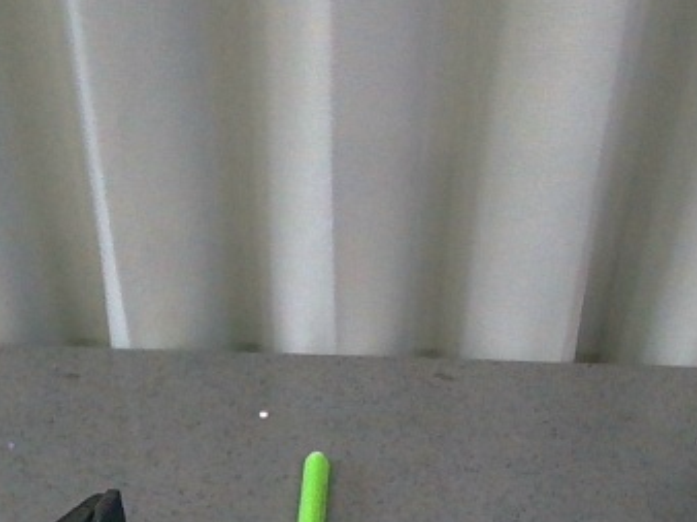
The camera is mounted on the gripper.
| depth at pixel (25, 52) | 58.6 cm |
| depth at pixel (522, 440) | 56.0 cm |
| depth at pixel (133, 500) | 49.8 cm |
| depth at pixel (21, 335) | 68.2 cm |
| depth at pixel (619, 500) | 50.6 cm |
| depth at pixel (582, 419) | 58.5 cm |
